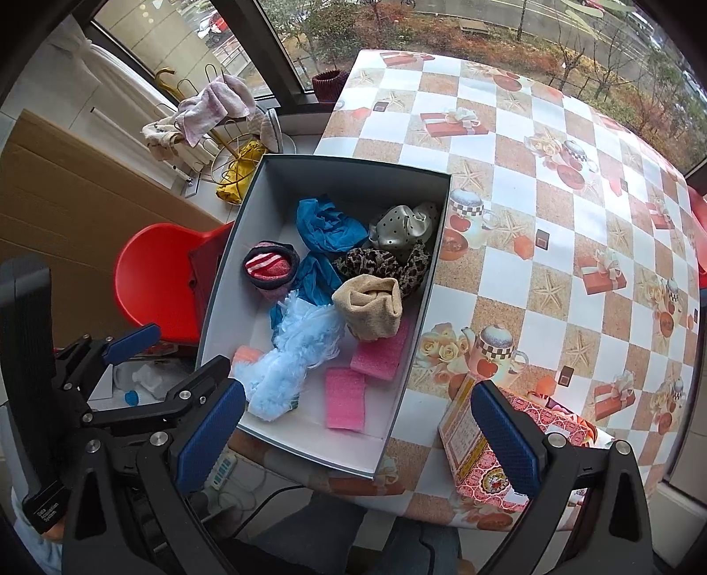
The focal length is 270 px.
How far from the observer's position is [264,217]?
303 mm

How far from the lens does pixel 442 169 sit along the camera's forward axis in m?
0.323

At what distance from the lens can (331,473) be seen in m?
0.295

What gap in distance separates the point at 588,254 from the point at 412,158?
0.284m

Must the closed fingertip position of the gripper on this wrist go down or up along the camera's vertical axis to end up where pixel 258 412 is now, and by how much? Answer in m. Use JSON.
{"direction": "down", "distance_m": 0.066}

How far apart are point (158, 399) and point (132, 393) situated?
13.2cm

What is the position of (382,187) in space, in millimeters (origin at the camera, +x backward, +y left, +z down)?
(-281, -28, -127)

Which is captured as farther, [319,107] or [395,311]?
[319,107]

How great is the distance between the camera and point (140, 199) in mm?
576

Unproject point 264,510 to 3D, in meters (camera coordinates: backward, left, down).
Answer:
(-0.854, 0.388, 0.879)

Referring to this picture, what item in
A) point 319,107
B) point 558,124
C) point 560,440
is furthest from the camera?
point 319,107

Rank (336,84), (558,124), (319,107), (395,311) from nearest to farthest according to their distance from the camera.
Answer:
(395,311), (558,124), (336,84), (319,107)

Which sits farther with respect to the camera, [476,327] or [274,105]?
[274,105]

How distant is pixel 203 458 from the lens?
0.071m

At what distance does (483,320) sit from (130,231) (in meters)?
0.917

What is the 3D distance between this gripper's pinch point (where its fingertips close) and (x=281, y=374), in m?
0.135

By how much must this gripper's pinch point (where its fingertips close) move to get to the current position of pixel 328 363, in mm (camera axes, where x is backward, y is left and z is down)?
(-186, 34, 36)

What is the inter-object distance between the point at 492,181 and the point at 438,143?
0.094 meters

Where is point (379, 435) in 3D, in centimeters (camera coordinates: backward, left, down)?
(-29.7, -2.8, 15.9)

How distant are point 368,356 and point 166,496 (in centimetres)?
24.0

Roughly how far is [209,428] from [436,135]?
41.6 centimetres

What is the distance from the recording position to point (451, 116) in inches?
12.88

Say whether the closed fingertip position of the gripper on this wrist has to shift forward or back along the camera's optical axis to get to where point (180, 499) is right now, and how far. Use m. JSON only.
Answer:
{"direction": "back", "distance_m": 0.084}

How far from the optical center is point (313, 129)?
0.977 m

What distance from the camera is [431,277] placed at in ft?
0.712

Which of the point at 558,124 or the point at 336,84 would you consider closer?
the point at 558,124

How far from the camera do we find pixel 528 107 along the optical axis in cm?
30.1
